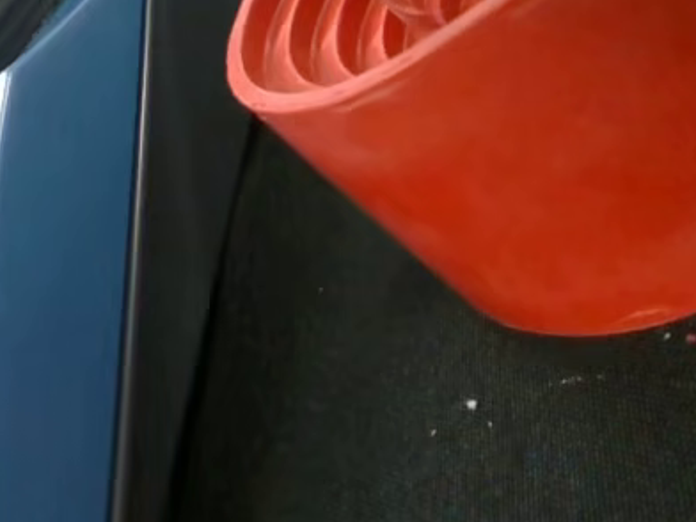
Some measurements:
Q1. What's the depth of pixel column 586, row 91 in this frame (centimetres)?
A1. Roughly 11.1 centimetres from the viewpoint.

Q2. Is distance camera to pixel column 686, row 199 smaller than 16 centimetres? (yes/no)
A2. yes

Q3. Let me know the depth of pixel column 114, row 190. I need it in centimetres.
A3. That's 19.3 centimetres.

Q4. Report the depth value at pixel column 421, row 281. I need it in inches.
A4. Depth: 6.9 inches.

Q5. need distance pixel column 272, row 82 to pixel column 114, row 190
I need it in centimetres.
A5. Best guess: 5.6 centimetres.

